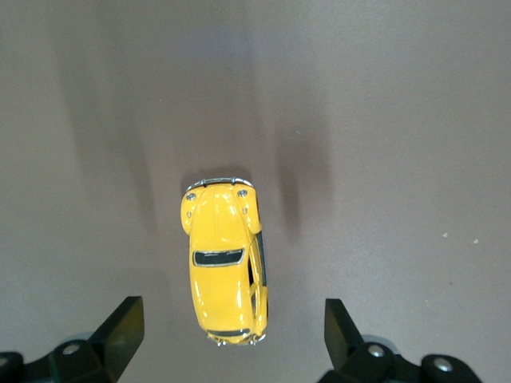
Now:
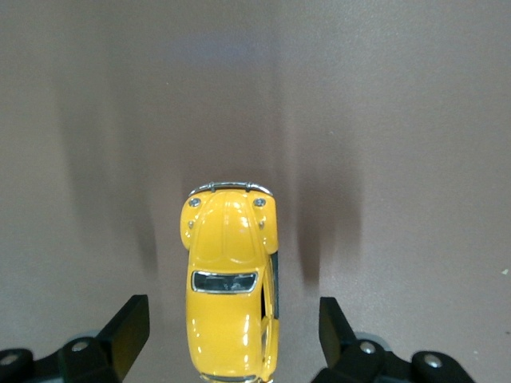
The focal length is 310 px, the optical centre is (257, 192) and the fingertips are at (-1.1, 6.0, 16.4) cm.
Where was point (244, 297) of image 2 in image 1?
[235, 268]
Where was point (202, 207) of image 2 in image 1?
[197, 199]
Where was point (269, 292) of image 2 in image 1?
[255, 263]
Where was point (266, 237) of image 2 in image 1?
[249, 220]
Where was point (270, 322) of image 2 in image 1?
[258, 287]
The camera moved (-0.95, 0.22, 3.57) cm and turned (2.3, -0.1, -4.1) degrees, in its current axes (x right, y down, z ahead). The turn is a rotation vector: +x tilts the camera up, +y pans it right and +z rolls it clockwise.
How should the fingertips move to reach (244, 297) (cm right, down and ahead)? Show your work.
Same point in image 1: (235, 268)
Lens distortion: small
Corrected for the turn = (235, 268) rotated by (-2.3, 0.1, 4.1) degrees = (229, 280)
Disparity in y = 280 − 297 = -17 px
Pixels from centre = 280 − 192 = 88 px
Depth = (focal length × move down − pixels from centre × move ahead) / disparity = (310 × 0.22 − 88 × 3.57) / (-17) = (68.2 − 314.16) / (-17) = -245.96 / (-17) = 14.5 cm
Right of the camera = (x − centre x) × depth / focal length = (244 − 257) × 14.5 / 310 = -0.6 cm
Down from the camera = (y − centre y) × depth / focal length = (297 − 192) × 14.5 / 310 = 4.9 cm
From the fingertips = (right, down, depth) − fingertips = (-0.6, 4.9, 14.5) − (-1.1, 6.0, 16.4) = (0.5, -1.1, -1.9) cm
Between the fingers? maybe
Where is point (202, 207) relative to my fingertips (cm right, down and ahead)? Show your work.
Same point in image 1: (197, 199)
Lens distortion: small
Corrected for the turn = (197, 199) rotated by (-2.3, 0.1, 4.1) degrees = (197, 207)
Disparity in x = 197 − 202 = -5 px, too small to triangulate
Depth ≈ 14.7 cm
Right of the camera = (x − centre x) × depth / focal length = (202 − 257) × 14.7 / 310 = -2.6 cm
Down from the camera = (y − centre y) × depth / focal length = (207 − 192) × 14.7 / 310 = 0.7 cm
From the fingertips = (right, down, depth) − fingertips = (-2.6, 0.7, 14.7) − (-1.1, 6.0, 16.4) = (-1.5, -5.3, -1.7) cm
Between the fingers? no
